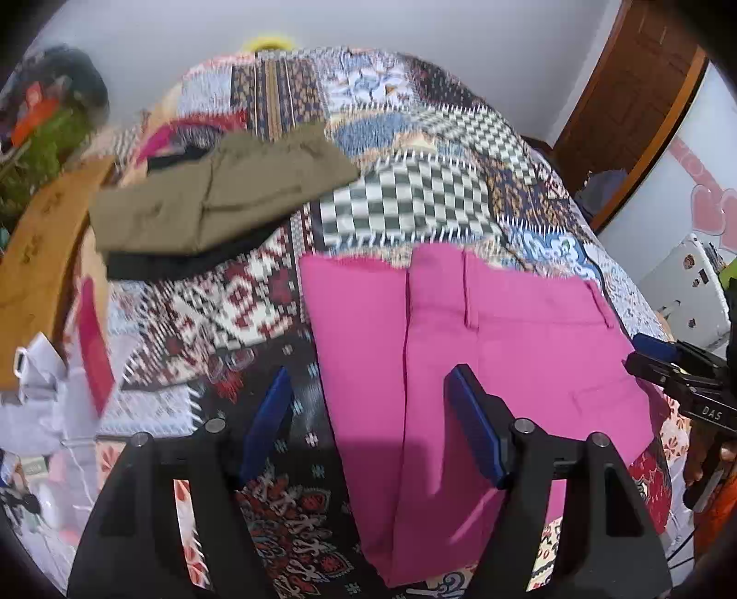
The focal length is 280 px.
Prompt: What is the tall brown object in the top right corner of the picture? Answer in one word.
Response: Door

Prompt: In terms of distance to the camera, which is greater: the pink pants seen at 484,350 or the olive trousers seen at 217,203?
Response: The olive trousers is farther.

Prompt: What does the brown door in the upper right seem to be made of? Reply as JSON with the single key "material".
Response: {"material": "wood"}

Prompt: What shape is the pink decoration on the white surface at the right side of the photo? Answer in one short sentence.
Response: The decoration is heart-shaped.

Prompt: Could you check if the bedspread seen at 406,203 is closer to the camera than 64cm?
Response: Yes.

